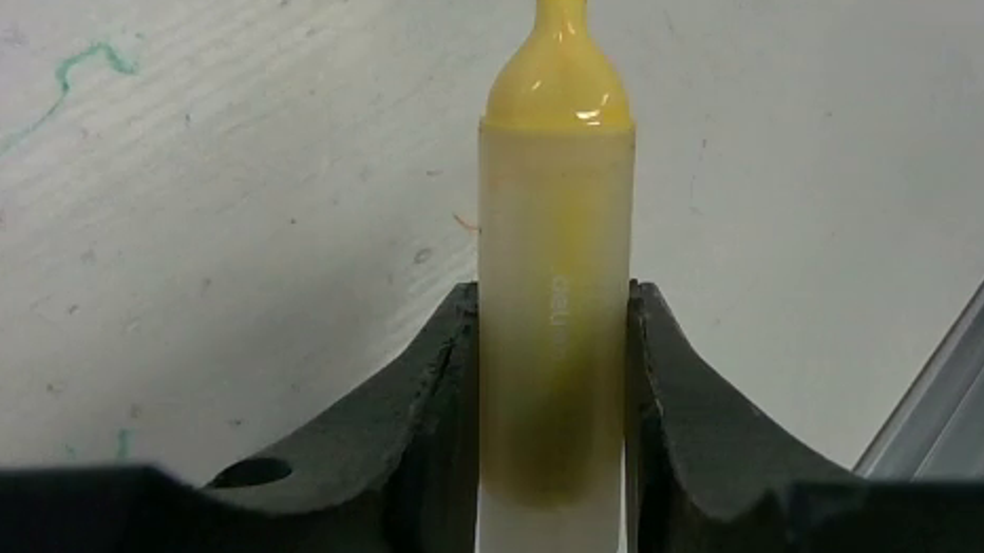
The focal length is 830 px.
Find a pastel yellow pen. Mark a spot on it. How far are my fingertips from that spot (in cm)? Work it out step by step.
Where the fingertips would meet: at (571, 299), depth: about 14.8 cm
Pastel yellow pen: at (558, 134), depth: about 11.9 cm
Ahead = object depth - fingertip depth = 11.9 - 14.8 = -2.9 cm
Right of the fingertips: about 0.0 cm
Down from the fingertips: about -2.9 cm
Straight-line distance = sqrt(ahead^2 + right^2 + down^2) = sqrt((-2.9)^2 + 0.0^2 + (-2.9)^2) = 4.1 cm
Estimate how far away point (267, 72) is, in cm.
19.8
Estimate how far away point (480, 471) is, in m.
0.131
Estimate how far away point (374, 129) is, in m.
0.209
